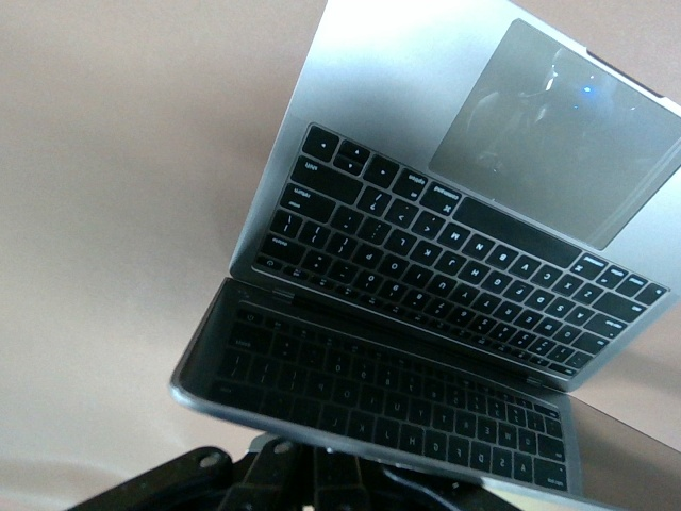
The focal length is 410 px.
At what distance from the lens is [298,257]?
0.270 m

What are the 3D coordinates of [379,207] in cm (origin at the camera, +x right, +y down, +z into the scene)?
(2.2, -3.2, 25.0)

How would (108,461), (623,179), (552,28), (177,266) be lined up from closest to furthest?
(552,28) < (623,179) < (177,266) < (108,461)

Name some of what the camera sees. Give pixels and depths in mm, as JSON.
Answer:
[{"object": "laptop", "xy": [468, 246], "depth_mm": 266}]

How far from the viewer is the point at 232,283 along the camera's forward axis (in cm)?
27.4

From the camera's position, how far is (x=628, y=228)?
261mm

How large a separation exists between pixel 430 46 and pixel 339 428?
0.668ft

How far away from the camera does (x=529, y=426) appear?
295 millimetres

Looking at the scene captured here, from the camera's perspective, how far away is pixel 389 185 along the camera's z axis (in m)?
0.243

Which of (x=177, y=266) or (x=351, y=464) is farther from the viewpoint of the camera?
(x=177, y=266)

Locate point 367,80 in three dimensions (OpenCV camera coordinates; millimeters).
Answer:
(12, -92, 211)

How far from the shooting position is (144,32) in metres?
0.201

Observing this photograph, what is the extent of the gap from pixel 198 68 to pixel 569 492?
1.093 ft

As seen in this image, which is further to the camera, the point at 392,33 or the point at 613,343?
the point at 613,343

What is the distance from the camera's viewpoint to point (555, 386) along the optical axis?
34.6cm

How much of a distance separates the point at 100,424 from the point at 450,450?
0.312m

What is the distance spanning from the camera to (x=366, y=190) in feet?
0.799

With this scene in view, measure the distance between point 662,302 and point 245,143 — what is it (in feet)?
1.009
